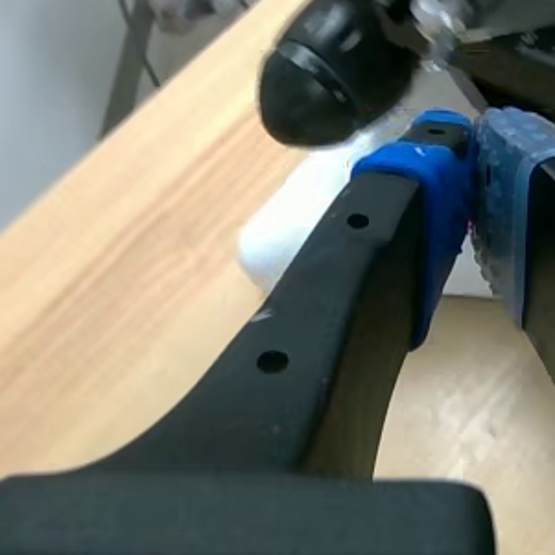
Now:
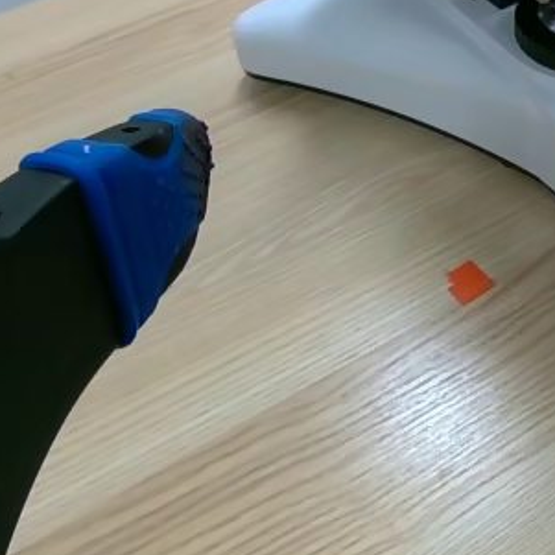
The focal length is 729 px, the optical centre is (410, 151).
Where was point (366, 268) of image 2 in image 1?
[536, 524]
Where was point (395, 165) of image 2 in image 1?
[501, 359]
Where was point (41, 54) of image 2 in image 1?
[4, 342]
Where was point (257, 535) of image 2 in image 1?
out of view
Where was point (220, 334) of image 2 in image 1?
out of view
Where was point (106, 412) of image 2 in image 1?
out of view
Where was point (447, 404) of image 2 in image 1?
out of view
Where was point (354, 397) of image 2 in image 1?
out of view
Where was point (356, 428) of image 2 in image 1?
out of view
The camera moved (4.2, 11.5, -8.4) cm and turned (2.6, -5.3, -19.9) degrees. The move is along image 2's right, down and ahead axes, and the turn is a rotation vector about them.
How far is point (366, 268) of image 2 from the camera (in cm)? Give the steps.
In image 1: (536, 524)
Lens distortion: small
Without the rotation = (536, 524) rotated by (-2.6, 5.3, 19.9) degrees = (463, 605)
Parallax in y = 605 - 268 = 337 px
Pixels from centre = 605 - 151 = 454 px
Depth = (focal length * move down - pixels from centre * move ahead) / parallax = (729 * 11.5 - 454 * (-8.4)) / 337 = (8383.5 - (-3813.6)) / 337 = 12197.1 / 337 = 36.2 cm
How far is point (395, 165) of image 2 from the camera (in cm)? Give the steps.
In image 1: (501, 359)
Lens distortion: small
Without the rotation = (501, 359) rotated by (-2.6, 5.3, 19.9) degrees = (486, 428)
Parallax in y = 428 - 165 = 263 px
Pixels from centre = 428 - 151 = 277 px
Depth = (focal length * move down - pixels from centre * move ahead) / parallax = (729 * 11.5 - 277 * (-8.4)) / 263 = (8383.5 - (-2326.8)) / 263 = 10710.3 / 263 = 40.7 cm
